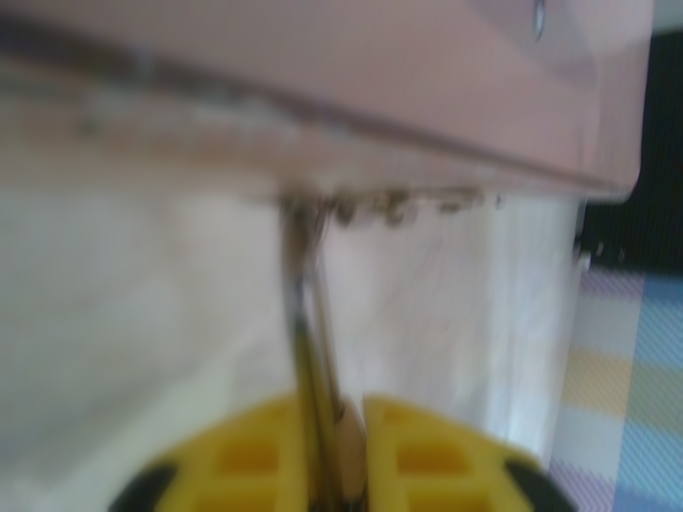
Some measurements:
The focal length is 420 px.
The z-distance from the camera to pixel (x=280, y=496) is 0.055 metres.
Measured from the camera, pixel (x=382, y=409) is 0.080 metres away.
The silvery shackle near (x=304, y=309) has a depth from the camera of 0.066 metres.
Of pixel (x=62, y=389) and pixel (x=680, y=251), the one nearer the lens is pixel (x=62, y=389).
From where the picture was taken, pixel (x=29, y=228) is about 0.087 metres away.
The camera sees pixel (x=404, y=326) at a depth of 0.217 metres.
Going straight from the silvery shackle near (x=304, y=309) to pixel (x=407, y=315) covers 0.159 metres.
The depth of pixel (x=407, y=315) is 0.217 metres.
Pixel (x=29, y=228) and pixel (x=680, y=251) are 0.592 metres apart.
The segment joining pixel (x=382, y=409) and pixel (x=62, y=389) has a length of 0.073 metres.
